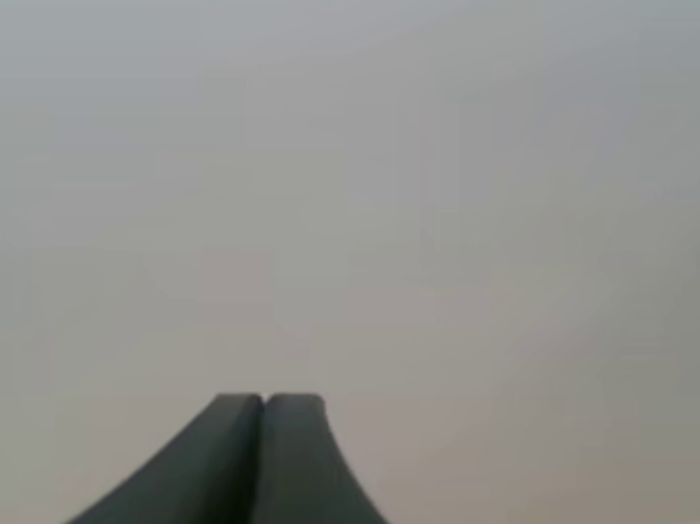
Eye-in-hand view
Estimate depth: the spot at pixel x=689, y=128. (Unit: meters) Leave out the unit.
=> 0.448
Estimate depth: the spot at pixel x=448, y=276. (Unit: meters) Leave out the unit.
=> 0.492
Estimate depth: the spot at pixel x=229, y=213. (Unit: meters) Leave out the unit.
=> 0.480
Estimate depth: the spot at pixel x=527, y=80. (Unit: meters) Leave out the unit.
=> 0.442
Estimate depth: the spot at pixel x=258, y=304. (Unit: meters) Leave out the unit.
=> 0.505
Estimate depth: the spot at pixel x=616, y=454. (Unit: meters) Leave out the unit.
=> 0.539
